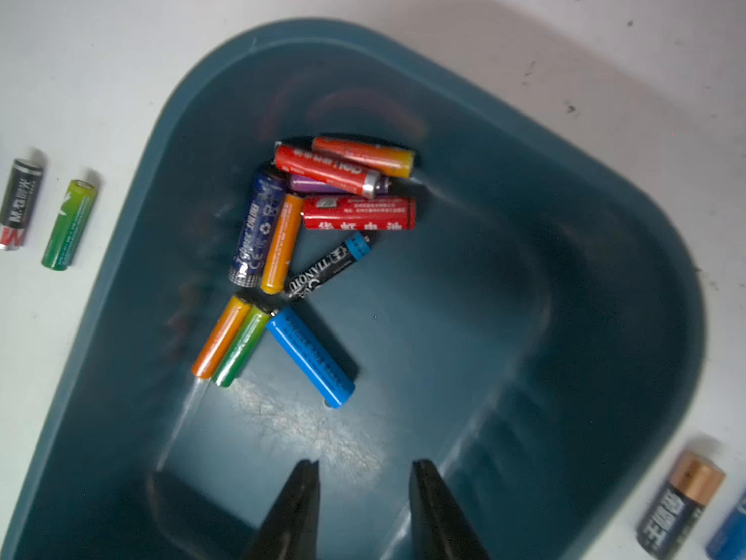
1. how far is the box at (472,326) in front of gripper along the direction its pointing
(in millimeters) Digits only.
68
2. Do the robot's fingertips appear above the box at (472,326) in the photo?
no
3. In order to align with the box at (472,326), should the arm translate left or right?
right
